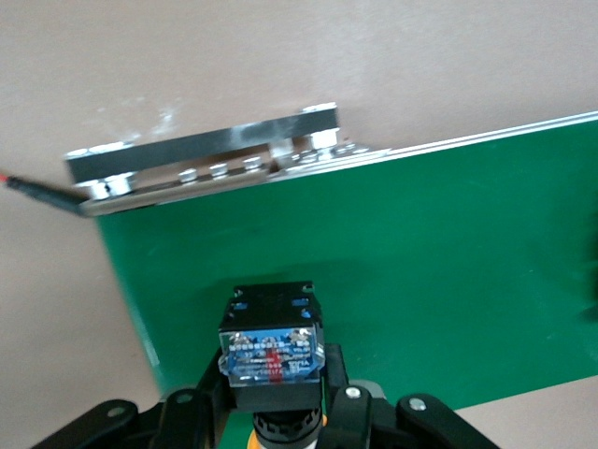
**How far away from the viewer does the spot at (496, 434) sit?**
Roughly 0.312 m.

**Pick the farther one: the green belt at (431, 252) or the black-and-blue button at (271, 348).**
The green belt.

**Which sits closer to the camera, the spot at (434, 136) or the spot at (196, 57), in this frame?**
The spot at (196, 57).

